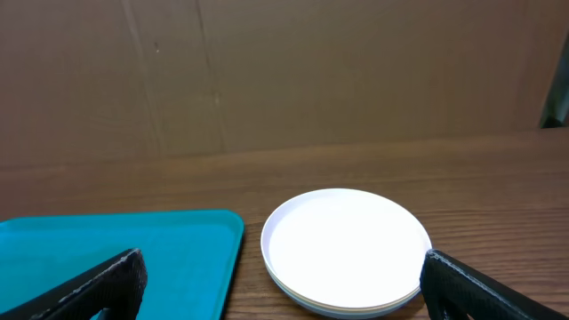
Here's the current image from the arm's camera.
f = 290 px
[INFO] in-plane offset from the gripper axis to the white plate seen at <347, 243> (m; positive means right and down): 0.078, 0.168
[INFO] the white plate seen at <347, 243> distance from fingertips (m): 0.276
